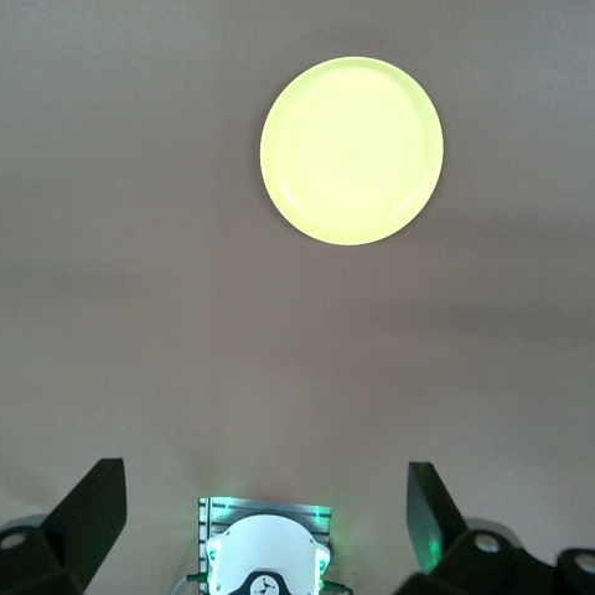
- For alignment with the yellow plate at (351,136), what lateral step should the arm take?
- right: 2.5 in
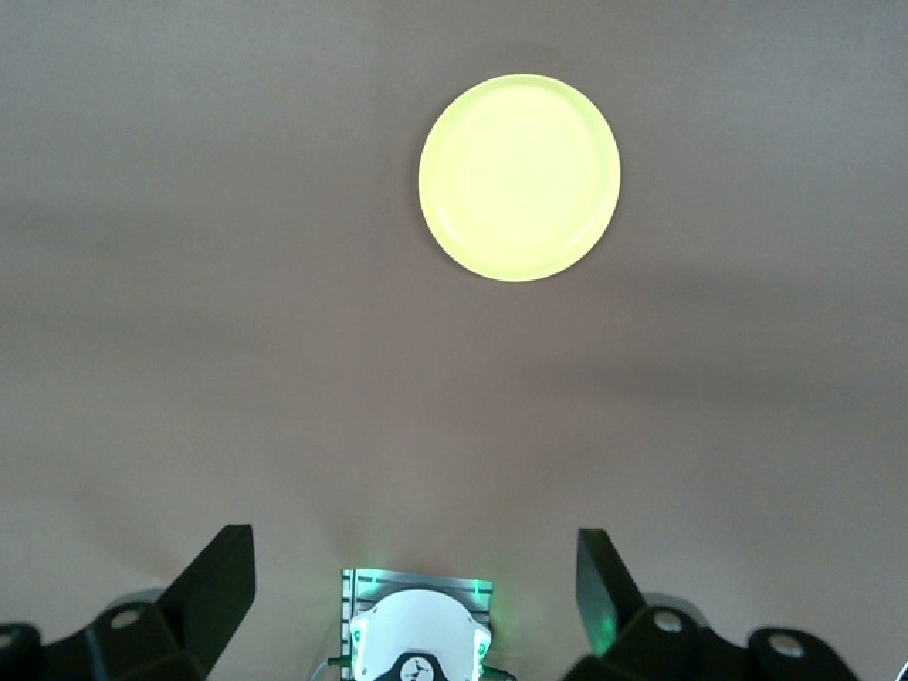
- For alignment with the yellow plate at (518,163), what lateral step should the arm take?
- right: 2.8 in
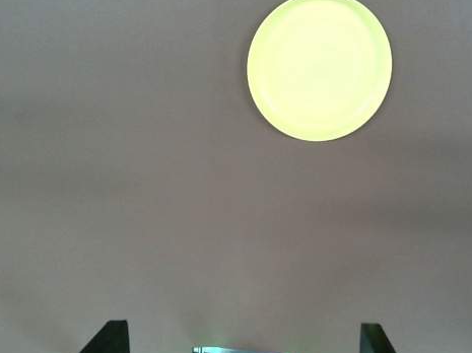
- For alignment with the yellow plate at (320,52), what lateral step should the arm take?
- right: 2.9 in
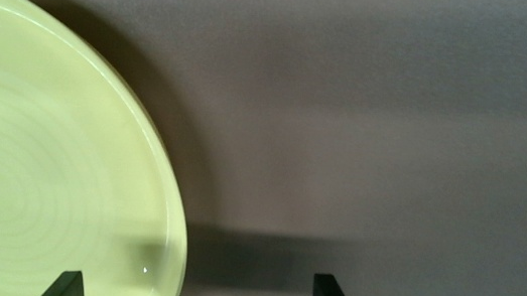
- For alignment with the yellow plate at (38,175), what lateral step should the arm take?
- left: 2.6 in
